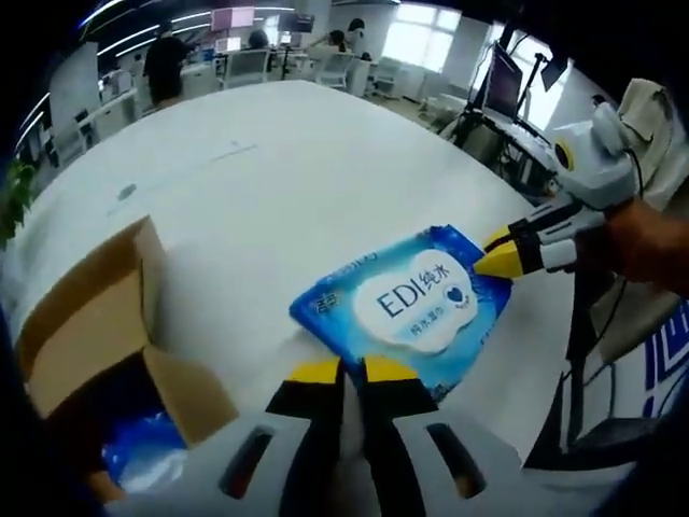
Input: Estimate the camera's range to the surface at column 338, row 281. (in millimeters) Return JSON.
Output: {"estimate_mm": 153}
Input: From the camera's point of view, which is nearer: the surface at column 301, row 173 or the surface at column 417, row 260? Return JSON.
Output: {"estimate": "surface at column 417, row 260"}
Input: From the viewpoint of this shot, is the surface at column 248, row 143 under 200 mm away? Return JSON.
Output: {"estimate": false}
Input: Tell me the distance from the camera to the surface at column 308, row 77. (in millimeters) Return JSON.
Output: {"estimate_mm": 1988}
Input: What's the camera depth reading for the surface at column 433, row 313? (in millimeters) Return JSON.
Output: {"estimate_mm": 149}
